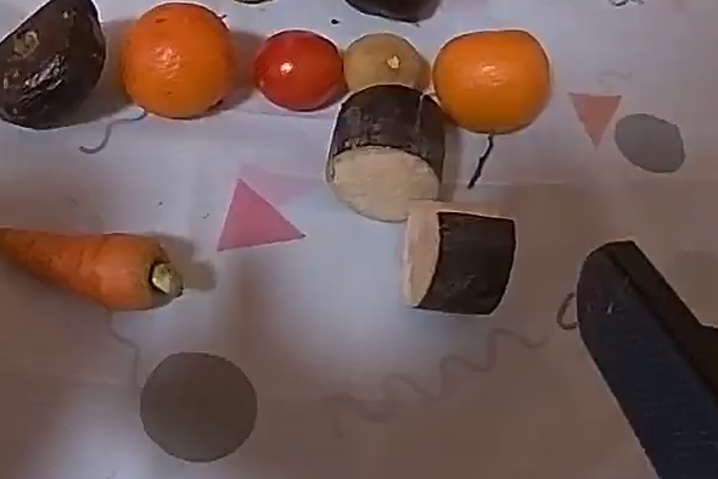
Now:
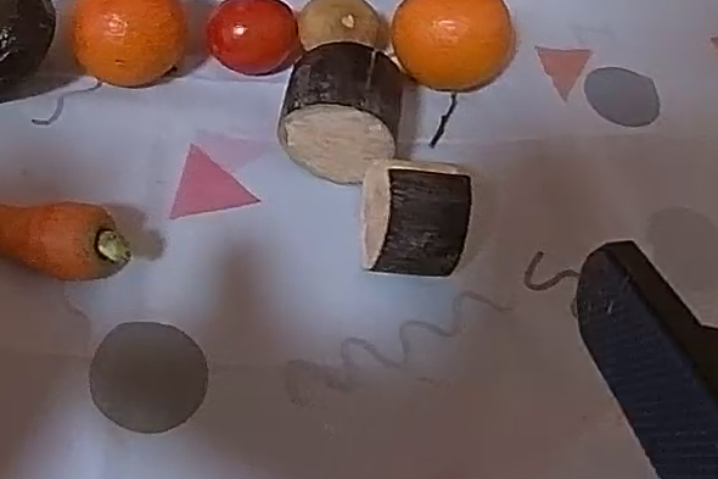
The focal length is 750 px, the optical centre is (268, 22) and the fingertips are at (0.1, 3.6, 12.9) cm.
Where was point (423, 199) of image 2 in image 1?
[469, 242]
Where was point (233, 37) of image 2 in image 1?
[280, 73]
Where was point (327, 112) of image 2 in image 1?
[378, 154]
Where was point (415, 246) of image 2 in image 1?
[459, 287]
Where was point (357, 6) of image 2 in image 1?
[401, 47]
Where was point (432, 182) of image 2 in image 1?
[477, 225]
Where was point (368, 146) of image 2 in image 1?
[412, 187]
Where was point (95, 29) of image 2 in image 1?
[146, 61]
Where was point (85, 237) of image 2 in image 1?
[140, 269]
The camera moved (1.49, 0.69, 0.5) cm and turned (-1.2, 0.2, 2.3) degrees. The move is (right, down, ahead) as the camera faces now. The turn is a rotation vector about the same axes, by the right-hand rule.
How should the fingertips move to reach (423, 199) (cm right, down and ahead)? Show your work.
Same point in image 1: (469, 242)
Lens distortion: too large to triangulate
Depth ≈ 18.1 cm
Right of the camera ≈ 3.9 cm
Down from the camera ≈ 4.4 cm
From the fingertips = (right, down, depth) - fingertips = (3.9, 4.4, 18.1) - (0.1, 3.6, 12.9) = (3.8, 0.8, 5.2) cm
Between the fingers? no
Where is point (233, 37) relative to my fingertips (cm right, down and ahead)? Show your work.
Same point in image 1: (280, 73)
Lens distortion: small
Without the rotation = (280, 73) rotated by (1.2, -0.2, -2.3) degrees = (279, 57)
Shift in x = 279 - 233 = 46 px
Pixels from centre = 279 - 268 = 11 px
Depth = (focal length * move right - pixels from centre * move ahead) / shift = (750 * 1.49 - 11 * 0.5) / 46 = (1117.5 - 5.5) / 46 = 1112 / 46 = 24.2 cm
Right of the camera = (x - centre x) * depth / focal length = (233 - 268) * 24.2 / 750 = -1.1 cm
Down from the camera = (y - centre y) * depth / focal length = (37 - 22) * 24.2 / 750 = 0.5 cm
From the fingertips = (right, down, depth) - fingertips = (-1.1, 0.5, 24.2) - (0.1, 3.6, 12.9) = (-1.2, -3.1, 11.3) cm
Between the fingers? no
